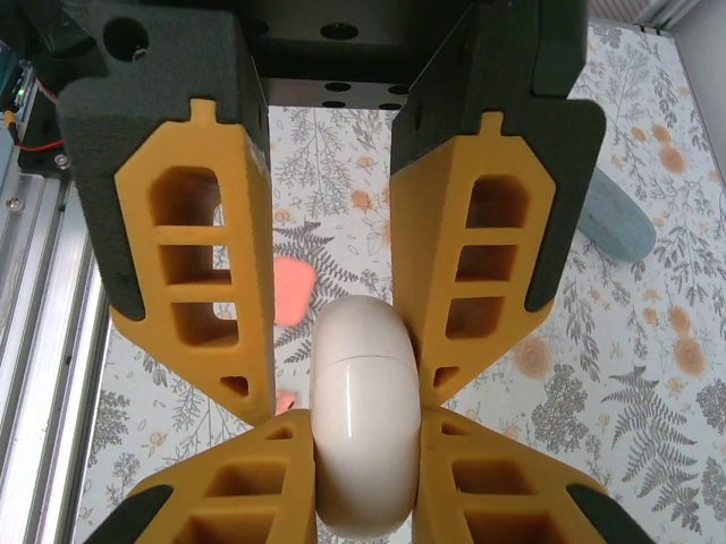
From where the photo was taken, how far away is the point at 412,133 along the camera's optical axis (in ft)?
0.319

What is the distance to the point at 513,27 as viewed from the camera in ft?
0.216

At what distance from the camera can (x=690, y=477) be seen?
435 millimetres

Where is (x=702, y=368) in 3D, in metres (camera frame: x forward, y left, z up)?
(0.482, -0.369, -0.107)

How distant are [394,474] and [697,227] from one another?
63.6 centimetres

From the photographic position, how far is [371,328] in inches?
3.42

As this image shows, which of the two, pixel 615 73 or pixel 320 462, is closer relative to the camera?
pixel 320 462

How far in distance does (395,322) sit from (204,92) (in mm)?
54

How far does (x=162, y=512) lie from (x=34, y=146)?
1.402 feet

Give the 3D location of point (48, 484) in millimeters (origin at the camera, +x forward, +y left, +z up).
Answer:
(314, 224, -151)

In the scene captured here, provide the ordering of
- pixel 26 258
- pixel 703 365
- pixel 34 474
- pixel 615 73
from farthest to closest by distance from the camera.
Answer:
pixel 615 73
pixel 703 365
pixel 26 258
pixel 34 474

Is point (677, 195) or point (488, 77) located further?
point (677, 195)

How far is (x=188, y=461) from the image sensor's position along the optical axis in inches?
2.77

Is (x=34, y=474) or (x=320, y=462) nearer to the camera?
(x=320, y=462)

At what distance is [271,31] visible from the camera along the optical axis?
77mm

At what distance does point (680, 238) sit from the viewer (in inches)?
21.24

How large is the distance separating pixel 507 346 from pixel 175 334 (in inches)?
2.54

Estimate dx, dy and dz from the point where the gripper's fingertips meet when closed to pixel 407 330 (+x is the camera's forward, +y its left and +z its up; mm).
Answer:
(5, -9, 21)

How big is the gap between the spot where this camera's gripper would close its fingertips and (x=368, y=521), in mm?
18

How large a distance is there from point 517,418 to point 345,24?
0.408m

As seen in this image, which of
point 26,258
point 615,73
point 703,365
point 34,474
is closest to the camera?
point 34,474

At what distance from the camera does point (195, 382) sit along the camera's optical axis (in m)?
0.085

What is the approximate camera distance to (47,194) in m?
0.380

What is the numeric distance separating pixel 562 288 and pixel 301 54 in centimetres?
44.6

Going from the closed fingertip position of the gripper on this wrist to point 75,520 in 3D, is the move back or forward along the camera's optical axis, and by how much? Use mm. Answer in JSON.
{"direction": "forward", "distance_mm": 217}

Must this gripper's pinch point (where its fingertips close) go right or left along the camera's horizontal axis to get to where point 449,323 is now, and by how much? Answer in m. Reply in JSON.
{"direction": "right", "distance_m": 0.017}

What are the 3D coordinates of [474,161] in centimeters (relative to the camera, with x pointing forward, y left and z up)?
(7.3, -1.8, 1.8)
